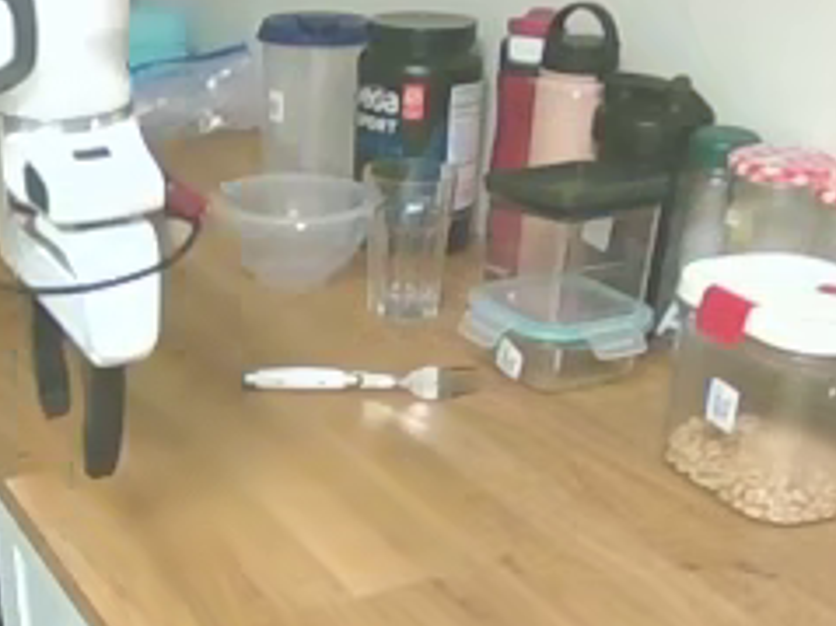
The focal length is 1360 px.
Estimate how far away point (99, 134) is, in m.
0.750
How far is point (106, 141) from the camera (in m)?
0.748
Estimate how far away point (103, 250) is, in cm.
73.0
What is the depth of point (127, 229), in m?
0.736
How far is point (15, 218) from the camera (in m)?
0.849
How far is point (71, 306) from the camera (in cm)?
77.7
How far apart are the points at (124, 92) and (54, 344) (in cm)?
19.2
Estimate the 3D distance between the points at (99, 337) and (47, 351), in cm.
15.5
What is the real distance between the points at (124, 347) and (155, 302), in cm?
3.1
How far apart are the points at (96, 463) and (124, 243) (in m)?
0.161
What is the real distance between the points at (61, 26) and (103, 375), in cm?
19.6
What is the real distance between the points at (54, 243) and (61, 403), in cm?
15.0
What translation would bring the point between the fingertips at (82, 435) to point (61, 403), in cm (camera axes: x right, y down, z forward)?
-1.7, -2.3, 2.8
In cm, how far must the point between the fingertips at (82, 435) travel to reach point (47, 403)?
4.2
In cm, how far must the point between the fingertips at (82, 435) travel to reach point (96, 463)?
4.9
